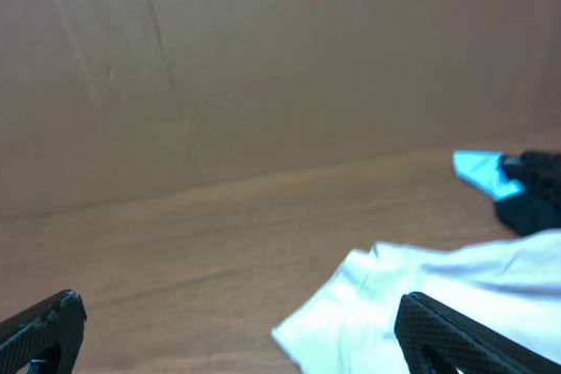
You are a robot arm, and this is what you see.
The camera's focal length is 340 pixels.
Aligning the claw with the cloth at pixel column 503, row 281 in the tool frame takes 23.5 centimetres right and 13.1 centimetres down.
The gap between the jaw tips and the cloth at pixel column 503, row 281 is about 31.6 centimetres.
